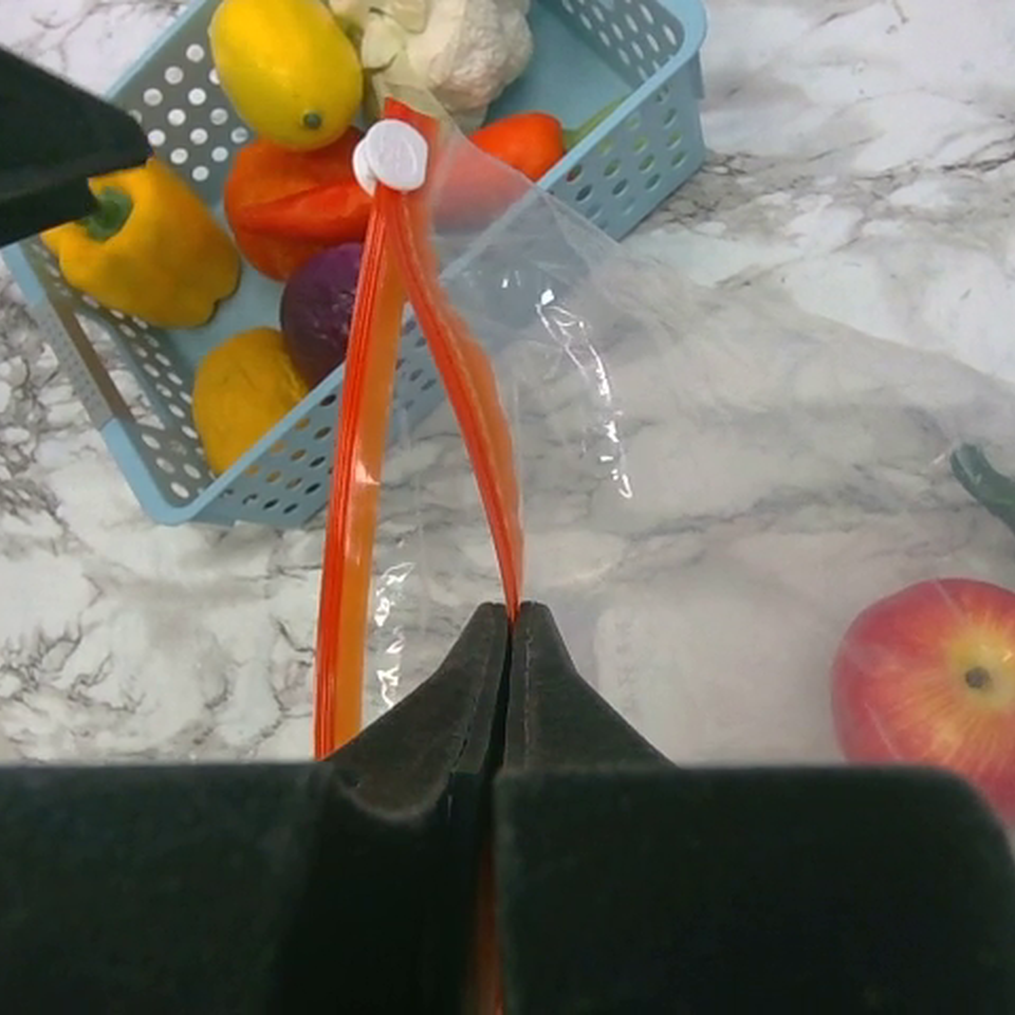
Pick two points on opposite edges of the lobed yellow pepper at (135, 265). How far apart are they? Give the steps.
Real span ≈ 7.0 cm
Edges: (101, 303), (198, 198)
Apparent span = √((198 − 101)² + (303 − 198)²) = 143 px
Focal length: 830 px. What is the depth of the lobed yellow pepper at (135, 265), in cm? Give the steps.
Depth = focal length × real span ÷ apparent span = 830 × 7.0 ÷ 143 = 40.6 cm
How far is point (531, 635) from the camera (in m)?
0.123
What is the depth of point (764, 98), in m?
0.380
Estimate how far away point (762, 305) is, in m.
0.364
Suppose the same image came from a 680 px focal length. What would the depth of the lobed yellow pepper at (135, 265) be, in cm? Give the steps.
Depth = focal length × real span ÷ apparent span = 680 × 7.0 ÷ 143 = 33.3 cm
